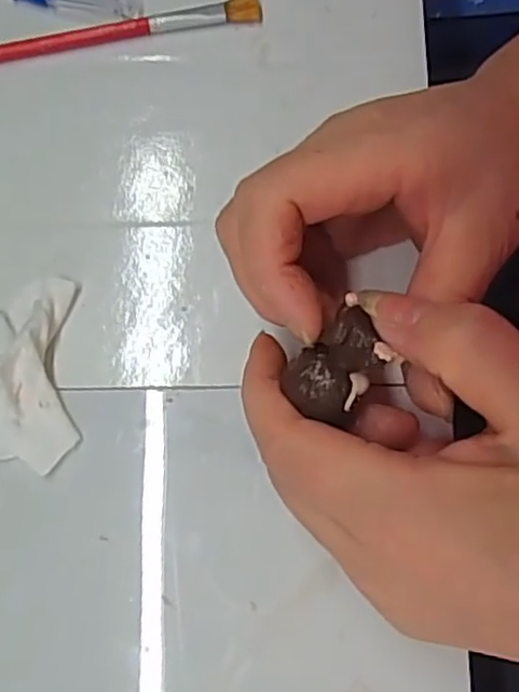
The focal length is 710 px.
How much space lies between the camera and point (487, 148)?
0.207m

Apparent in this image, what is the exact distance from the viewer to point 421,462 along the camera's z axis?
0.612 ft

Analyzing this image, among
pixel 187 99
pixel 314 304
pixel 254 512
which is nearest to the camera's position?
pixel 314 304

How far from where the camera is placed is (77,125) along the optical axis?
0.280 metres

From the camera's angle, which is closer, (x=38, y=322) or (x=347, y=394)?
(x=347, y=394)

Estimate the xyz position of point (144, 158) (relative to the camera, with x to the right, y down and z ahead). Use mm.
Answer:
(-45, -74, 277)

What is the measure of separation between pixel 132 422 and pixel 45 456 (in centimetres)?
3.2

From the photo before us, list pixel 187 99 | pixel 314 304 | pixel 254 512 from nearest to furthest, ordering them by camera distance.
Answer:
1. pixel 314 304
2. pixel 254 512
3. pixel 187 99

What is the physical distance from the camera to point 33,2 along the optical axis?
0.288 metres

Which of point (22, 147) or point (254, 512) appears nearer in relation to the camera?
point (254, 512)

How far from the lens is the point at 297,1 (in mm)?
287

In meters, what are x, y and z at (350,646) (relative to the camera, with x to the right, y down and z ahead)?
(0.031, 0.101, 0.241)

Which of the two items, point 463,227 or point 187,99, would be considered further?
point 187,99

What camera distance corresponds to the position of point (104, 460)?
256mm

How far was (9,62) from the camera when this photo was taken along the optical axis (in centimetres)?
28.6

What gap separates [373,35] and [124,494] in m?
0.204

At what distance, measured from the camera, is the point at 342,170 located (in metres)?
0.192

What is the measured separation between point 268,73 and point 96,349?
0.129m

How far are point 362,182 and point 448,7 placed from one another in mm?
497

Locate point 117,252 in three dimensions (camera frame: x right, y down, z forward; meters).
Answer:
(-0.054, -0.036, 0.271)

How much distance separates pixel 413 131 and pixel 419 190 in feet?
0.054

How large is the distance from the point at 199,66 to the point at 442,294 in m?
0.149

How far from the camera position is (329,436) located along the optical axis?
198mm
